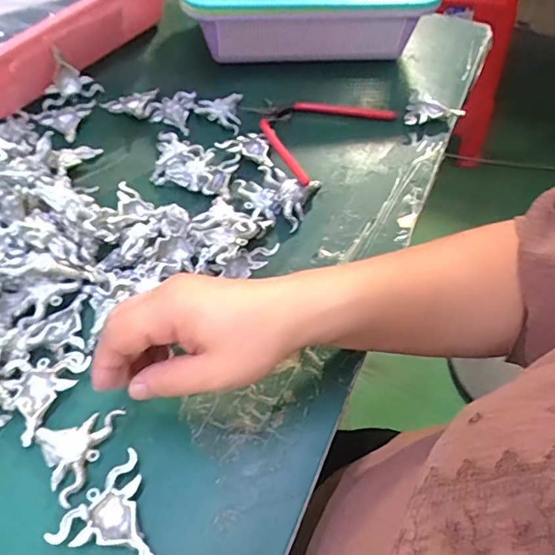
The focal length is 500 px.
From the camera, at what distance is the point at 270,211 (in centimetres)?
42.6

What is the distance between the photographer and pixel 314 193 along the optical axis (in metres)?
0.445

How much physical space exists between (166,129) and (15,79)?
0.490 feet

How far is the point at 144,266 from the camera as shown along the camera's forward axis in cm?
37.1

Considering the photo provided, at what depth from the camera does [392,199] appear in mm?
446

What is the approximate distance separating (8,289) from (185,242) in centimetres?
13.6

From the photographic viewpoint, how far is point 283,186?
1.382 ft

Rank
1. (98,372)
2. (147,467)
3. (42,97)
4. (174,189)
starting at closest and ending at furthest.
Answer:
1. (98,372)
2. (147,467)
3. (174,189)
4. (42,97)

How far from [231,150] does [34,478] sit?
306 millimetres

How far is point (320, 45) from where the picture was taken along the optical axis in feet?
1.769

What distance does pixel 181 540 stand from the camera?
287mm

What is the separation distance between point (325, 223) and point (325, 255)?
36mm

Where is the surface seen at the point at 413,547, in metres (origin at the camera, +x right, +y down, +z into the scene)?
(0.055, 0.110, 0.203)

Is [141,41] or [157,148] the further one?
[141,41]

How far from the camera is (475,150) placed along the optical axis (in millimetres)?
1585

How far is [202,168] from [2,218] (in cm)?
16.6

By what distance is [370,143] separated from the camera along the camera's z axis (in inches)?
19.20

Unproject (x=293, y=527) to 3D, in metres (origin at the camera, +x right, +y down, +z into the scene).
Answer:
(0.010, 0.148, 0.295)

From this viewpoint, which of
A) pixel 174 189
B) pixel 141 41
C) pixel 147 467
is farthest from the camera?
pixel 141 41

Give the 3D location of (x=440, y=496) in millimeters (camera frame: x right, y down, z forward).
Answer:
(67, 91, 205)

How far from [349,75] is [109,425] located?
1.408 feet

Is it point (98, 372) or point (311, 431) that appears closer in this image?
point (98, 372)

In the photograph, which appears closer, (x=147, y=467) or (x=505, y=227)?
(x=147, y=467)
